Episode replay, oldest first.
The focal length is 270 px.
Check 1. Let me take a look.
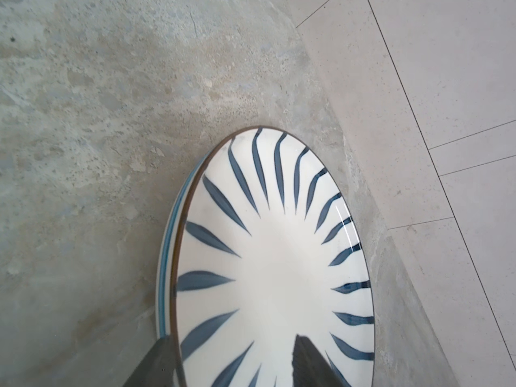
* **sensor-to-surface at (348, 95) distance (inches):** 15
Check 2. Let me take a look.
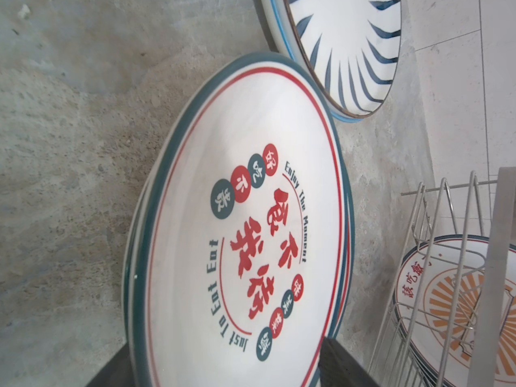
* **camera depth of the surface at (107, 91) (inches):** 5
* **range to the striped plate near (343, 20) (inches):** 9
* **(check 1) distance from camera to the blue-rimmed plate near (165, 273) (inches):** 5
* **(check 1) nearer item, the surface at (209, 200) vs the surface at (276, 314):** surface at (209, 200)
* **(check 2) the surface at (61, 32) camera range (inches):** 4
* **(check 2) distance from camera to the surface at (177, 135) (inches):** 4
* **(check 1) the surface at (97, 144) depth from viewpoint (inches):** 5
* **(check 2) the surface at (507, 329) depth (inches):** 12
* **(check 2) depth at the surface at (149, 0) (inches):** 5
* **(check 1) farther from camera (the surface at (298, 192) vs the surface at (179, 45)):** surface at (298, 192)
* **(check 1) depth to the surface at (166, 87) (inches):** 7
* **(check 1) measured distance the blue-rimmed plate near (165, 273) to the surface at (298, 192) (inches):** 5
